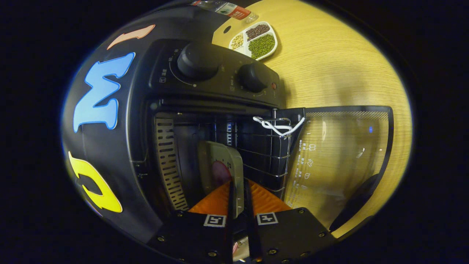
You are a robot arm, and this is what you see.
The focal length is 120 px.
Find the depth of pixel (166, 61). Measure in metres.
=> The camera is 0.059 m from pixel (166, 61).
what depth is the black electric oven at (220, 73) at
Measure in metres.
=> Roughly 0.090 m from the viewpoint.
So how far away from us is pixel (316, 158) in this picture in metres?
=> About 0.134 m.
